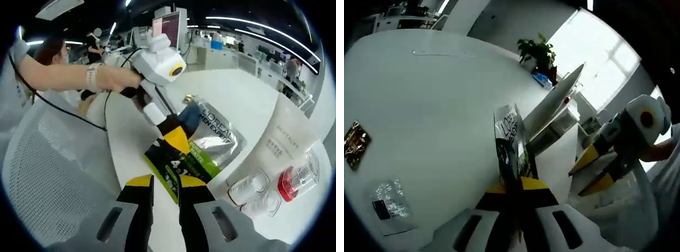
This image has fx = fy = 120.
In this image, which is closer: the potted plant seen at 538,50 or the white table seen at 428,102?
The white table is nearer.
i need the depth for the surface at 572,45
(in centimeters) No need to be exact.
About 171 cm.
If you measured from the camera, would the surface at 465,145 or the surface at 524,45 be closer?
Going with the surface at 465,145.
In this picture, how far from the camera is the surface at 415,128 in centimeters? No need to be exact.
About 13 cm.
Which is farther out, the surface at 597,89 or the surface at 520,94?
The surface at 597,89.
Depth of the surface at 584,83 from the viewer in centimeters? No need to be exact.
It's 192 cm away.
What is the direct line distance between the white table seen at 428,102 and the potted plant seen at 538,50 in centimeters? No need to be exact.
Somewhere around 91 cm.
